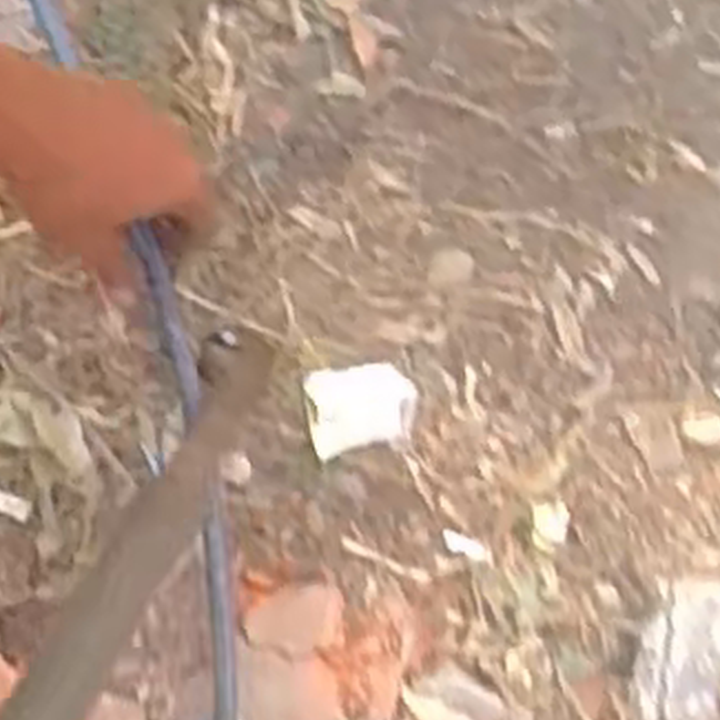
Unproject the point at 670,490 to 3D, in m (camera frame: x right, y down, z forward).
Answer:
(0.159, 0.067, 0.680)

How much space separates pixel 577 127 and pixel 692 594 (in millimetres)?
258

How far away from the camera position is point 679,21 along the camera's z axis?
74.8cm

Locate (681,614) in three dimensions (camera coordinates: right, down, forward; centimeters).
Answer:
(15.6, 12.3, 64.7)

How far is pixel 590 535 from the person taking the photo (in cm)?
66.7

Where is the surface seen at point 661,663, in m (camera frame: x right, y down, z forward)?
(0.144, 0.145, 0.639)

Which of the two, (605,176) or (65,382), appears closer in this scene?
(65,382)

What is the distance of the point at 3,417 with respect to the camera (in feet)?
1.932

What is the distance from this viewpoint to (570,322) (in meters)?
0.707

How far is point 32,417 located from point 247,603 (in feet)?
0.455

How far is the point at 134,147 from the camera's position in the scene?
1.731ft

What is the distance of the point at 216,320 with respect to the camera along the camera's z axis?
0.666 meters

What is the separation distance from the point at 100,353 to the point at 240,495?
99mm

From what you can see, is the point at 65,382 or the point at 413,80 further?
the point at 413,80

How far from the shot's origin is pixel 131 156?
0.530 metres

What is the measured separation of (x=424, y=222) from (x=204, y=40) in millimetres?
157

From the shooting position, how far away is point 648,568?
0.665m

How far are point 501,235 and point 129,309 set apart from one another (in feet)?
0.667

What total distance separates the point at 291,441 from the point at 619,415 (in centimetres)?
17.5

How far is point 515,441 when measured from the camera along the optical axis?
685 mm
